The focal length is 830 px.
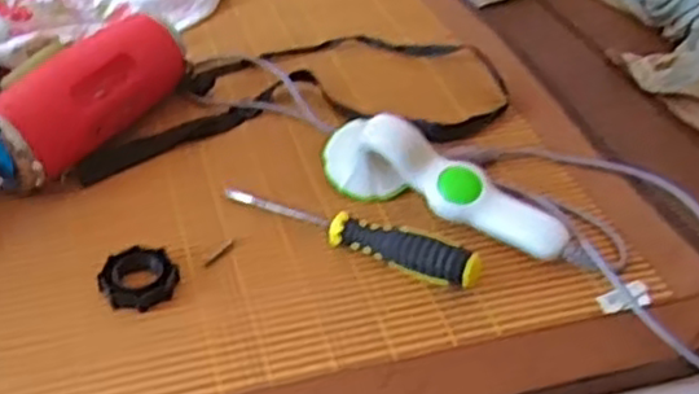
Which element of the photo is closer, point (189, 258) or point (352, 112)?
point (189, 258)

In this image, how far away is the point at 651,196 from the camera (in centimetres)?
67.9

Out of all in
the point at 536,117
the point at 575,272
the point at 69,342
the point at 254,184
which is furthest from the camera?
the point at 536,117

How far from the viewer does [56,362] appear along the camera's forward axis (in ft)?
1.709

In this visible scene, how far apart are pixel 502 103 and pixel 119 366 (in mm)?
410

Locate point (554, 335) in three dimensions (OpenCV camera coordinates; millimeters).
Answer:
(128, 86, 549)

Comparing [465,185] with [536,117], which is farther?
[536,117]

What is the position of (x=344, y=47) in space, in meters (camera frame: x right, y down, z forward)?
(-0.005, -0.147, 0.817)

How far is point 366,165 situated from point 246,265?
0.127m

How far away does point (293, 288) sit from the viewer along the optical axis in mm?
578

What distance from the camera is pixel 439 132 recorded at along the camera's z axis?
28.99 inches

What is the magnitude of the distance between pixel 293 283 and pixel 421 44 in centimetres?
34.4

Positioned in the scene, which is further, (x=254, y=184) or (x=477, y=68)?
(x=477, y=68)

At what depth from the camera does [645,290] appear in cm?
58.6

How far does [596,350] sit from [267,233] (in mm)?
235

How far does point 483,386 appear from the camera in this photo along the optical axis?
52.6 centimetres

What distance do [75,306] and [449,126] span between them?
352 millimetres

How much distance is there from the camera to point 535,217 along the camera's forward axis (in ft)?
1.996

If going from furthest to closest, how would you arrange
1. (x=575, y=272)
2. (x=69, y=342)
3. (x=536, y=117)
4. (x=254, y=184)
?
1. (x=536, y=117)
2. (x=254, y=184)
3. (x=575, y=272)
4. (x=69, y=342)

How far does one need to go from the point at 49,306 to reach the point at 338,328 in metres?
0.196

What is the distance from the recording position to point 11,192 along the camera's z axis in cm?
65.5

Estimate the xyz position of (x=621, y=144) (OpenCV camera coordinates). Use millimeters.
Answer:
(543, -107, 1741)

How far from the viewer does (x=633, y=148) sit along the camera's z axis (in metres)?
1.723
